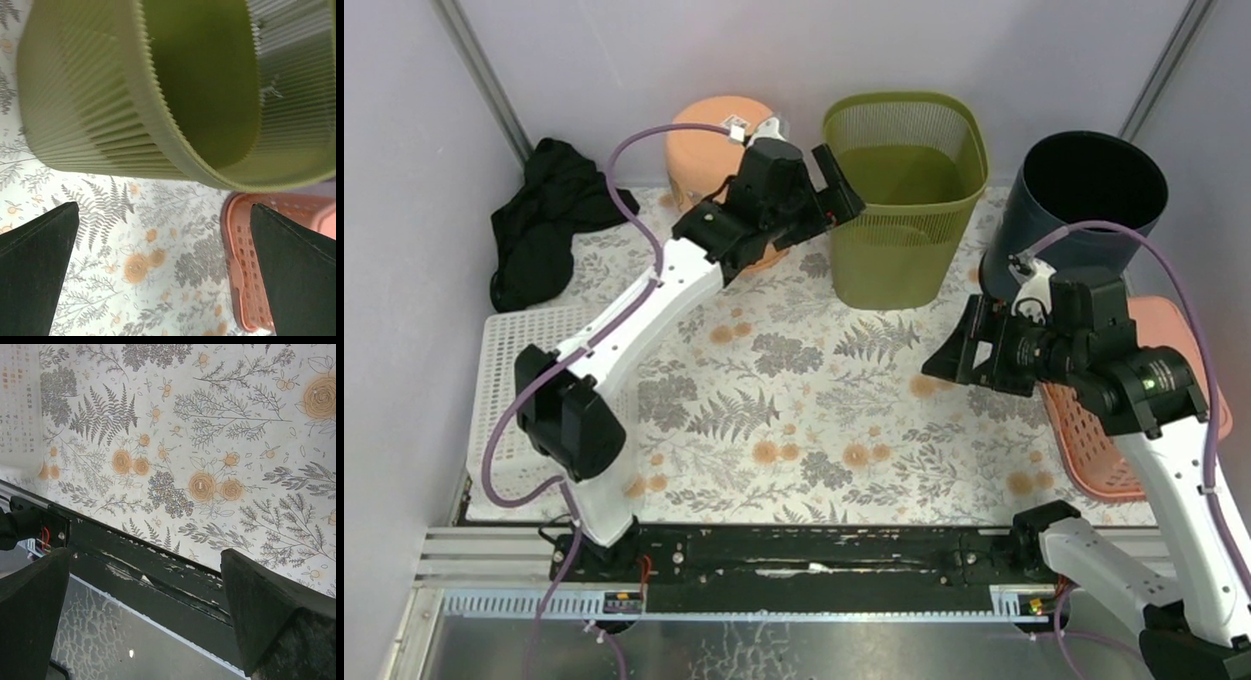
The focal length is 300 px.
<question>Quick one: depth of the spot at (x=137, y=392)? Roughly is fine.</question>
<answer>Roughly 45 centimeters</answer>
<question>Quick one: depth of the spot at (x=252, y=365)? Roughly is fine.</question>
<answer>Roughly 36 centimeters</answer>
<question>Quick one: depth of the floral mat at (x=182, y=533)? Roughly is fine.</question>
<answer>Roughly 45 centimeters</answer>
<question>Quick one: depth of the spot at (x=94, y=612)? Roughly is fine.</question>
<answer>Roughly 58 centimeters</answer>
